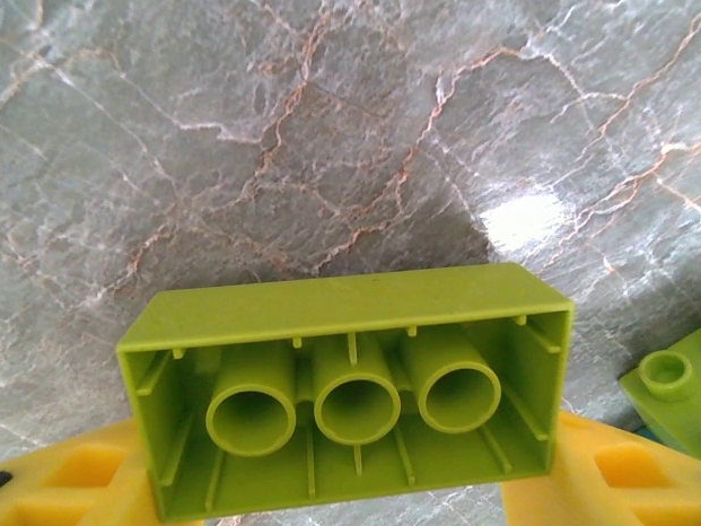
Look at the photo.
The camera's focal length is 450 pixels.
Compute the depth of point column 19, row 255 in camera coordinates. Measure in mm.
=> Approx. 74 millimetres
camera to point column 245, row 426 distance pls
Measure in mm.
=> Approx. 71 millimetres
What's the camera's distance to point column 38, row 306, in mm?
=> Approx. 78 millimetres
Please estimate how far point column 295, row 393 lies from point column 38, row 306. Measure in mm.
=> Approx. 49 millimetres
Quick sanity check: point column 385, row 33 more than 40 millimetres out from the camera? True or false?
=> True
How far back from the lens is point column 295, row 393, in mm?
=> Approx. 71 millimetres
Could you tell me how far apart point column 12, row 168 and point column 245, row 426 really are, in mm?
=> Approx. 54 millimetres
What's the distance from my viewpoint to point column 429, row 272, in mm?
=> Approx. 76 millimetres
